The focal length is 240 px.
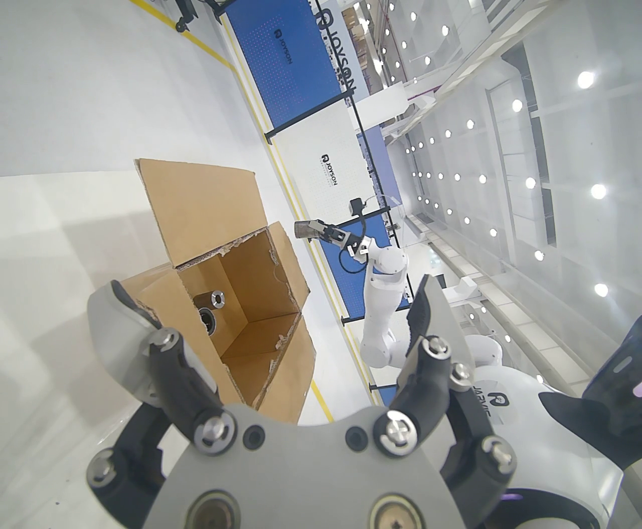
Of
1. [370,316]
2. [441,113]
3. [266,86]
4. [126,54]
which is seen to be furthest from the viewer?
[441,113]

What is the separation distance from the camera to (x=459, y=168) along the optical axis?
662.0 centimetres

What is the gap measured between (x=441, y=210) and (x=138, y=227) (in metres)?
9.071

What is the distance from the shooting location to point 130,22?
51.15 inches

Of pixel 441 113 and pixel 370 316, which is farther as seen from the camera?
pixel 441 113

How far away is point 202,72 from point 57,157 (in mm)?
1655

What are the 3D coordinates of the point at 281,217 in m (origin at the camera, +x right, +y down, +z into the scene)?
(-0.283, -0.576, 2.689)

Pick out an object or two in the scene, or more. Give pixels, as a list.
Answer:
- dark sleeve [207, 320]

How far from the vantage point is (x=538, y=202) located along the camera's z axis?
15.211 ft

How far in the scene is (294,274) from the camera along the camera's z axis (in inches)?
24.65

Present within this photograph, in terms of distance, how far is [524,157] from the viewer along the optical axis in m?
4.607

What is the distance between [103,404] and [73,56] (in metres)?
1.521

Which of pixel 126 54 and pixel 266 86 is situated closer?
pixel 126 54

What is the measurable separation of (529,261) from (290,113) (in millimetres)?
6227

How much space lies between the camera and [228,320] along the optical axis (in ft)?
1.856

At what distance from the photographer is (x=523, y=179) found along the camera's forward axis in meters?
4.789

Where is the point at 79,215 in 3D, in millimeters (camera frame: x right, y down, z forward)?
(-329, -78, 330)

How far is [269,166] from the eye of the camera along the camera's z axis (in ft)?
9.009
